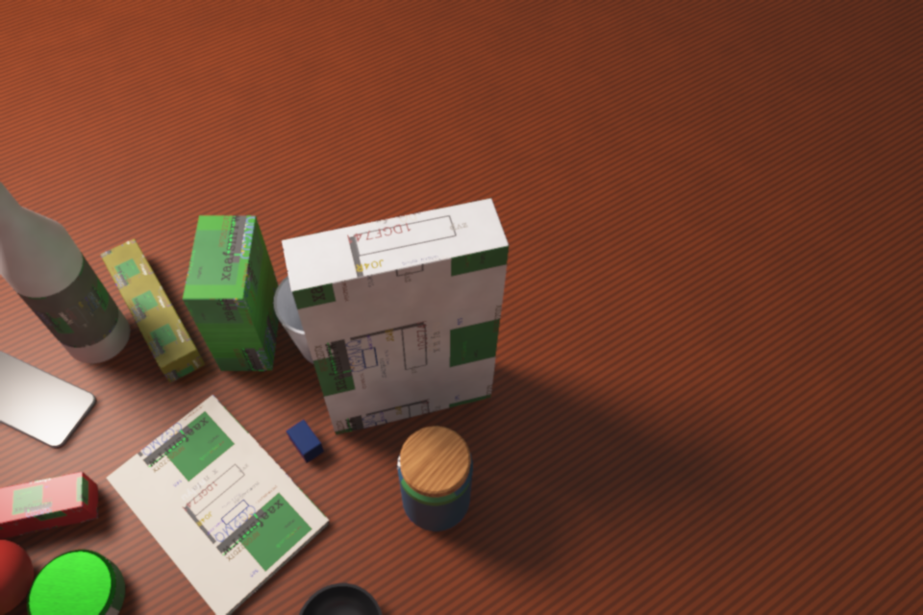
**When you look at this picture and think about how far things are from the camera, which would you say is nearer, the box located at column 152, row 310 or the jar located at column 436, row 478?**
The jar.

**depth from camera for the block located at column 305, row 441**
875 mm.

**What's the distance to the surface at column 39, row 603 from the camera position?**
774 mm.

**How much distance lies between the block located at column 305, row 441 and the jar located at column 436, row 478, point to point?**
193 mm.

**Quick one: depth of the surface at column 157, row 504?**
851 mm.

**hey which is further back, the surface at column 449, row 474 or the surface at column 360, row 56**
The surface at column 360, row 56.

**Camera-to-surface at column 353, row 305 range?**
686 mm.

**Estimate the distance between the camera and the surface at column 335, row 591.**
802 mm.

